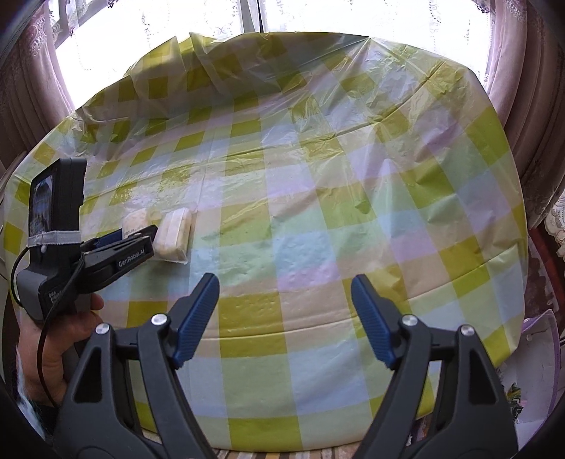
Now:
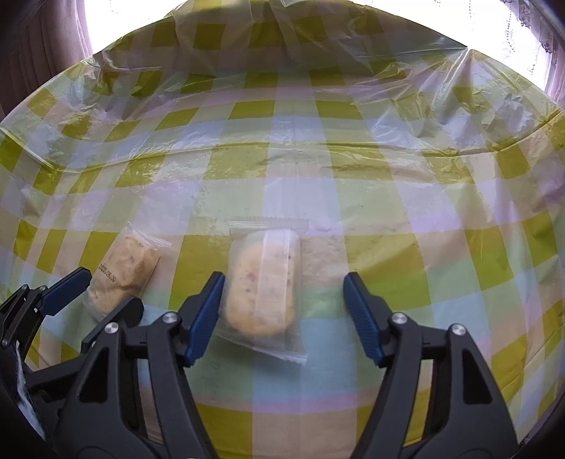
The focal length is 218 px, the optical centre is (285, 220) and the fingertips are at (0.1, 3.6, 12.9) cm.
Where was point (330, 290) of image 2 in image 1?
[208, 234]
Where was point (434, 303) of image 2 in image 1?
[274, 238]
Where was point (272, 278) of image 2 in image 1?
[174, 228]
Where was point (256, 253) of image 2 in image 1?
[169, 220]
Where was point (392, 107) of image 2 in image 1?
[288, 114]
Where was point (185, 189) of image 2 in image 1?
[147, 199]
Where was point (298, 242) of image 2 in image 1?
[190, 213]
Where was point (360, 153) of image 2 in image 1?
[246, 157]
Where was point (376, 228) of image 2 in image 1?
[243, 200]
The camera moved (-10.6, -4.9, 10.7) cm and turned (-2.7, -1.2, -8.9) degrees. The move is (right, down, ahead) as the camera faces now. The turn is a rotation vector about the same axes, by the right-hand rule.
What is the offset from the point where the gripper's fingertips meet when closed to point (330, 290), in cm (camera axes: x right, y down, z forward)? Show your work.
Same point in image 1: (208, 234)
Lens distortion: too large to triangulate
Depth by eye ~ 12.1 cm
Right of the camera ~ 2.6 cm
Down from the camera ~ 4.2 cm
From the fingertips = (right, down, depth) - fingertips = (2.6, 4.2, 12.1) - (0.1, 3.6, 12.9) = (2.5, 0.6, -0.8) cm
Is that point where the fingertips would close? maybe
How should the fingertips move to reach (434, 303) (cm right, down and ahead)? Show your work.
Same point in image 1: (274, 238)
Lens distortion: too large to triangulate
Depth by eye ~ 11.0 cm
Right of the camera ~ 9.7 cm
Down from the camera ~ 5.5 cm
From the fingertips = (right, down, depth) - fingertips = (9.7, 5.5, 11.0) - (0.1, 3.6, 12.9) = (9.6, 1.9, -1.9) cm
Is that point where the fingertips would close? no
